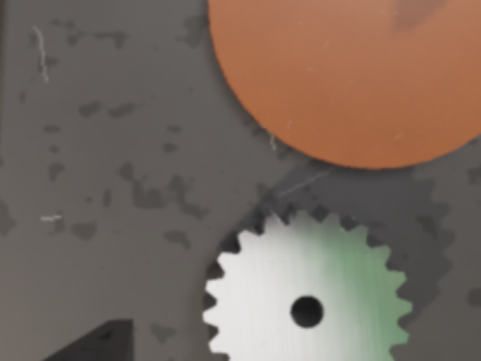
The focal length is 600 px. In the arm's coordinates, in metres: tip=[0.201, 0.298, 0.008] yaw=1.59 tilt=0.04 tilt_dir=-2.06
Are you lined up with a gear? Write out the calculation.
Gear: pixel (319, 332)
Spot straight below the gripper: (302, 277)
Offset right in the picture ≈ 0.005 m
Offset up in the picture ≈ -0.015 m
Picture right, in the arm's axes = (cos(yaw), sin(yaw)) = (cos(1.59), sin(1.59)) = (-0.019, 1.000)
Picture up, in the arm's axes = (-sin(yaw), cos(yaw)) = (-1.000, -0.019)
Move = offset right × picture right + offset up × picture up = 0.005 × (-0.019, 1.000) + (-0.015) × (-1.000, -0.019) = (0.015, 0.005) m
Goal = tip + move = (0.201, 0.298) + (0.015, 0.005) = (0.216, 0.303) m
Distance to move = √(0.015² + 0.005²) = 0.016 m
Lined up (within 0.02 m)? 0.016 < 0.02, so yes
